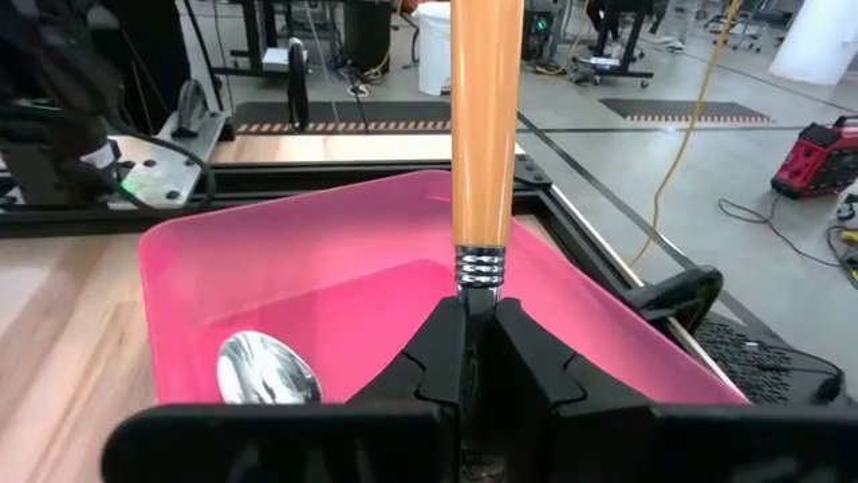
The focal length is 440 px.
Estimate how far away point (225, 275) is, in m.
0.248
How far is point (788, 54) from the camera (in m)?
3.880
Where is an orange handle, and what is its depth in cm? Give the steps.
Location: (487, 20)
Edges: (452, 123), (514, 123)
Size in pixels = 514 - 452 = 62 px
Actual size ≈ 1.6 cm
Depth = focal length · actual size / size in pixels = 440 · 1.6 / 62 = 11.4 cm
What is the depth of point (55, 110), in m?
0.269
